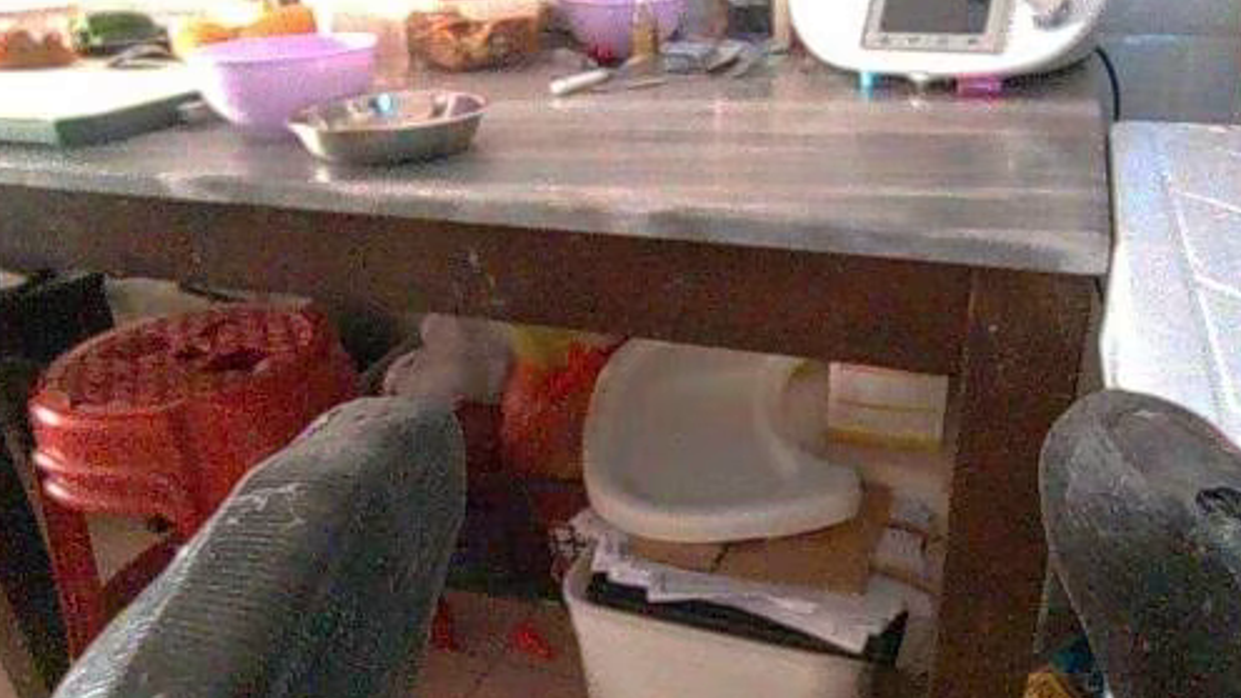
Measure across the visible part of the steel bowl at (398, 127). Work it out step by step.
True size: about 11.4 cm
Edges: (299, 136), (479, 120)
Size in the image = sqrt((479 - 299)^2 + (136 - 120)^2) = 181 px
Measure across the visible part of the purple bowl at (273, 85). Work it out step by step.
True size: about 11.6 cm
Edges: (202, 88), (372, 81)
Size in the image = sqrt((372 - 202)^2 + (88 - 81)^2) = 170 px
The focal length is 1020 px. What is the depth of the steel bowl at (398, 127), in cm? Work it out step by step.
Depth = focal length * true size / size in the image = 1020 * 11.4 / 181 = 64.2 cm
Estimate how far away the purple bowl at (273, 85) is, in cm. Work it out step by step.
Depth = focal length * true size / size in the image = 1020 * 11.6 / 170 = 69.6 cm
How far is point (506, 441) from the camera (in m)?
1.153
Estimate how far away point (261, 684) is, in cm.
5.9
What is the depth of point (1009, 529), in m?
0.571
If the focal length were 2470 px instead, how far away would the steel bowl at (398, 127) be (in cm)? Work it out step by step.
Depth = focal length * true size / size in the image = 2470 * 11.4 / 181 = 155.6 cm
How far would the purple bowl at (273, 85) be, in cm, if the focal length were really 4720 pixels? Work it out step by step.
Depth = focal length * true size / size in the image = 4720 * 11.6 / 170 = 322.1 cm
